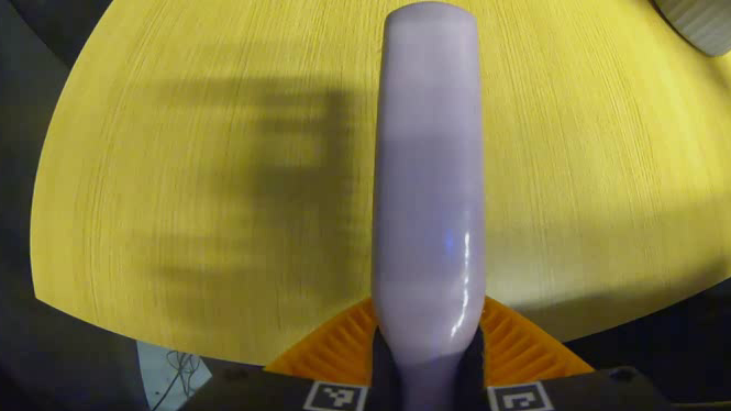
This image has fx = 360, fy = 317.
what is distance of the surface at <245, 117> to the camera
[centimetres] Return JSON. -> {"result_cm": 23.6}
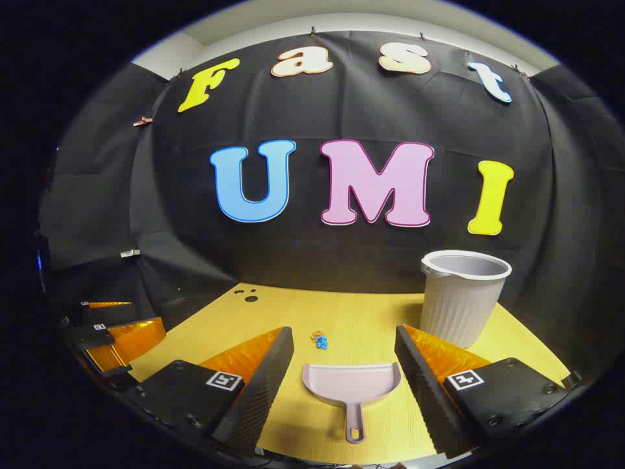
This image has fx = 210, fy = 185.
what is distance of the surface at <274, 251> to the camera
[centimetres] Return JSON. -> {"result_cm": 76.3}
